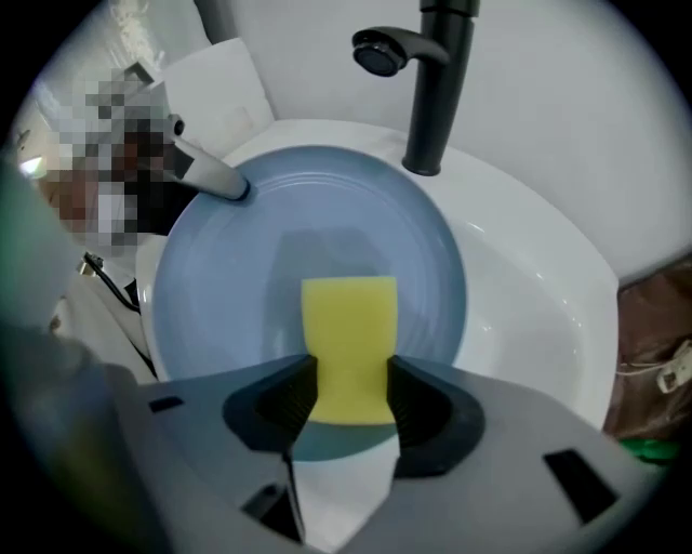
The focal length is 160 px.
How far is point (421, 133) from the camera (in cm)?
11.6
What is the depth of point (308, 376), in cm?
8.6
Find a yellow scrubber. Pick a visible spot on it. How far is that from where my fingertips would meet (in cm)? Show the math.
Where the fingertips would meet: at (340, 354), depth ≈ 10.7 cm
Yellow scrubber: at (349, 314), depth ≈ 10.0 cm
Forward = object depth - fingertip depth = 10.0 - 10.7 = -0.7 cm
Right of the fingertips ≈ 0.7 cm
Down from the fingertips ≈ -3.0 cm
Straight-line distance = √(forward² + right² + down²) = √((-0.7)² + 0.7² + (-3.0)²) = 3.2 cm
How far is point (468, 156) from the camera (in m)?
0.153
